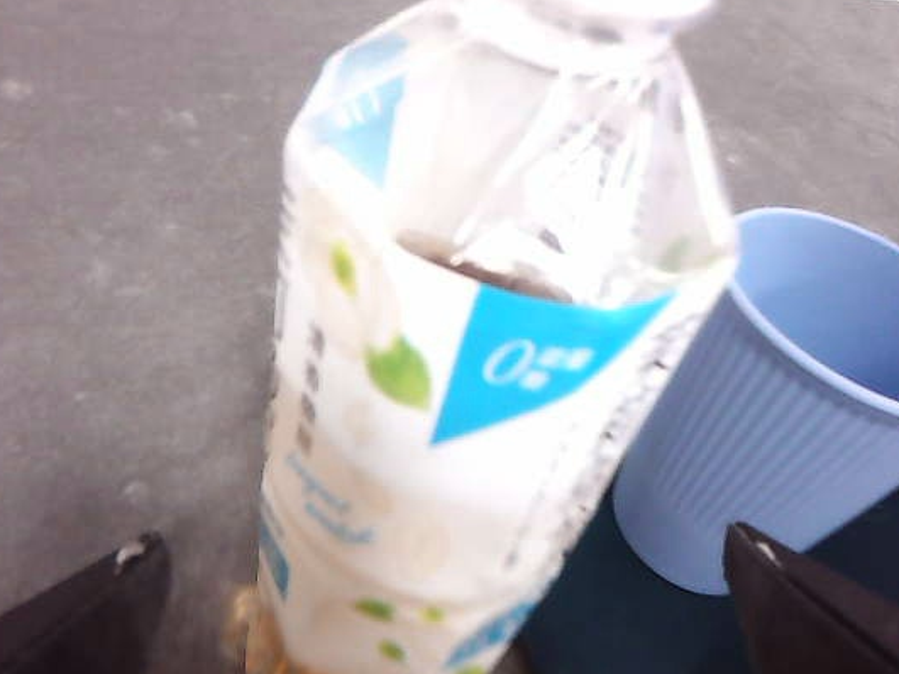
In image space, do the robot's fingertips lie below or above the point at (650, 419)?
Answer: Below
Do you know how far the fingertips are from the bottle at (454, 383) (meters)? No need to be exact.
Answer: About 0.04 m
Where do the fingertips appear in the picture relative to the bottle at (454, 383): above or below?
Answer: Below
